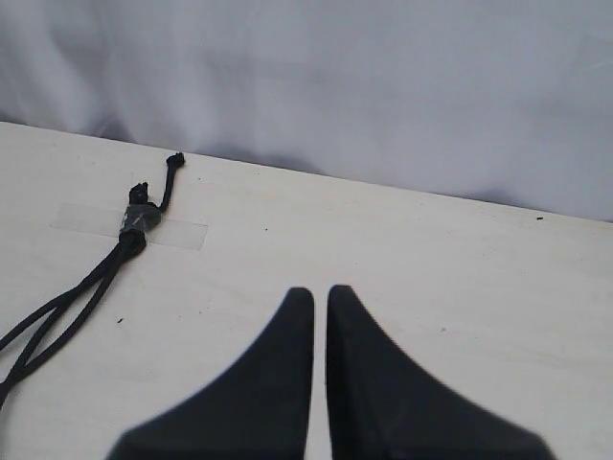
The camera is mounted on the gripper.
Comparing the point at (108, 313) with the point at (288, 387), the object at greater depth is the point at (108, 313).
In the comparison between the point at (207, 378) and the point at (239, 275), the closer to the camera is the point at (207, 378).
Looking through the camera, the point at (491, 33) is about 0.388m away.
The distance between the camera and the point at (526, 387) comes out to 0.362m.
The point at (507, 352) is at a depth of 0.382m.
Measured point to point, the point at (108, 313) and the point at (239, 275) are 0.109m apart.
